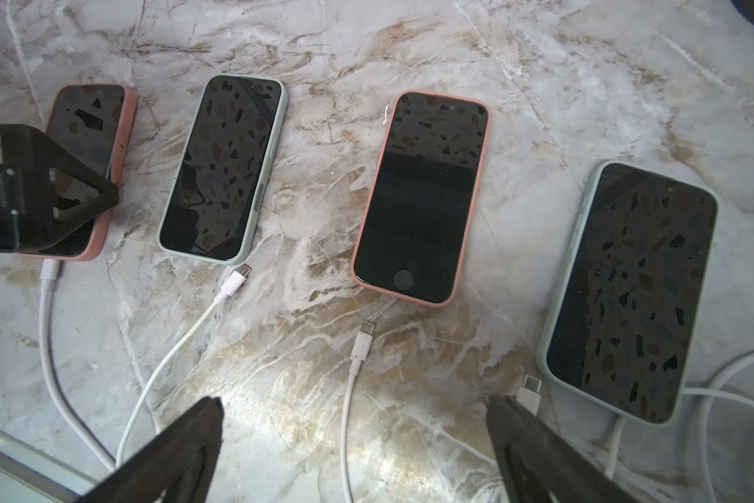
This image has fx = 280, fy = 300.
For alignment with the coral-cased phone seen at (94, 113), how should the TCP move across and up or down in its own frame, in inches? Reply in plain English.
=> In its own frame, the gripper should go toward the coral-cased phone seen at (94, 113) by 9.2 inches left and 3.1 inches up.
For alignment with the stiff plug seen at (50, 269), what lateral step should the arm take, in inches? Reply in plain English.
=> Taken left-right from the claw, the stiff plug seen at (50, 269) is located 9.8 inches left.
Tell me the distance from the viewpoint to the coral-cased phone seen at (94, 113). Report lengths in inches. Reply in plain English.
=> From the viewpoint of this photo, the coral-cased phone seen at (94, 113) is 9.7 inches away.
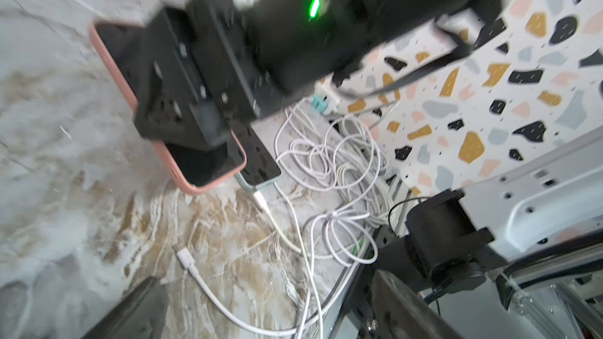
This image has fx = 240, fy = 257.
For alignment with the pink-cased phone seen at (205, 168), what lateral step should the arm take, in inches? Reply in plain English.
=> Taken left-right from the claw, the pink-cased phone seen at (205, 168) is located 2.0 inches left.
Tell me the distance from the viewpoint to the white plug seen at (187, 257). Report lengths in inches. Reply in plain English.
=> From the viewpoint of this photo, the white plug seen at (187, 257) is 8.9 inches away.
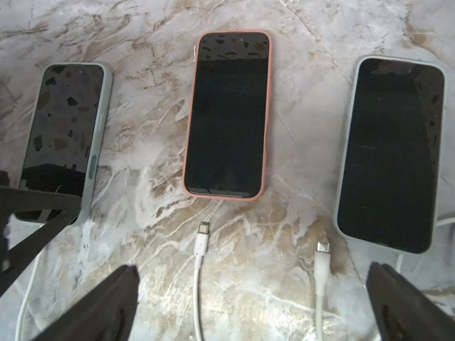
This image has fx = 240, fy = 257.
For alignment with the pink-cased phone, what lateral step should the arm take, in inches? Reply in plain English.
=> Taken left-right from the claw, the pink-cased phone is located 1.1 inches left.
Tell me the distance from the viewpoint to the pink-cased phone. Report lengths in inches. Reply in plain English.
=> From the viewpoint of this photo, the pink-cased phone is 8.8 inches away.
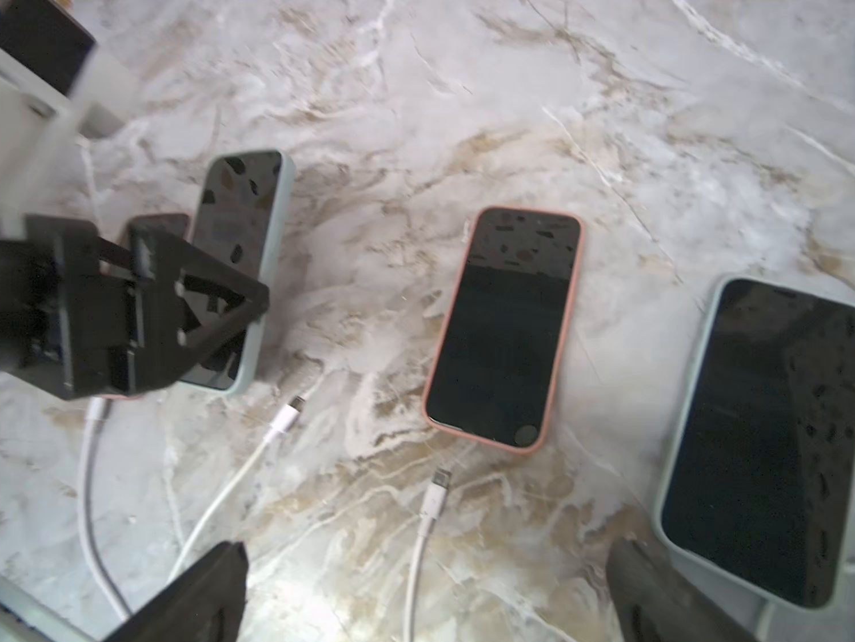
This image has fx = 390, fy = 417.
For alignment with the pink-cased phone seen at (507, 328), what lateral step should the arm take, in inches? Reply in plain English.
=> Taken left-right from the claw, the pink-cased phone seen at (507, 328) is located 1.8 inches right.
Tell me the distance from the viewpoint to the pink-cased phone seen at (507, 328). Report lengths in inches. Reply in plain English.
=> From the viewpoint of this photo, the pink-cased phone seen at (507, 328) is 9.4 inches away.
